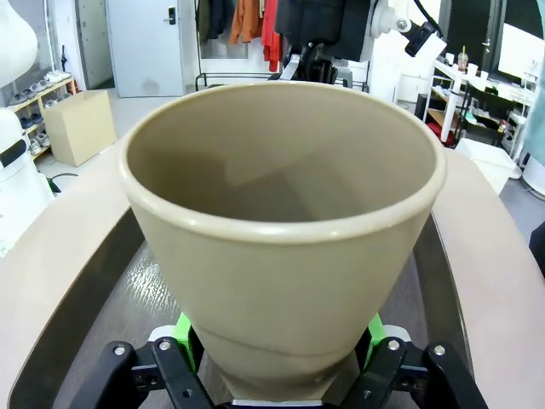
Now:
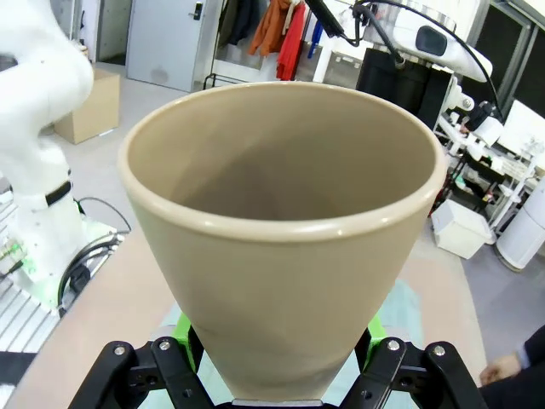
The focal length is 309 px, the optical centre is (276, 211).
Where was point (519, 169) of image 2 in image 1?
[527, 94]
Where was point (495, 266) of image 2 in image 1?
[526, 199]
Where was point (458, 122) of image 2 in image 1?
[455, 61]
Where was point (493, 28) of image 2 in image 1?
out of view
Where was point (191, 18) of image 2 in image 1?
[167, 23]
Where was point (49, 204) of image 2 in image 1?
[5, 166]
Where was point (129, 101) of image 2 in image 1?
[124, 117]
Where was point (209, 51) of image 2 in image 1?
[194, 52]
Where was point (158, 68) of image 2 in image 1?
[148, 80]
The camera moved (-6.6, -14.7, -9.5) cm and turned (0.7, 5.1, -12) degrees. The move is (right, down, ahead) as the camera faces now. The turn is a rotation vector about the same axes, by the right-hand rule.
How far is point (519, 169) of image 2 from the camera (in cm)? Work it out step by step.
Match in image 1: (527, 94)
Lens distortion: too large to triangulate
Depth: about 225.4 cm
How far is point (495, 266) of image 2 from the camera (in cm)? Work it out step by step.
Match in image 1: (526, 199)
Lens distortion: too large to triangulate
Depth: about 224.9 cm
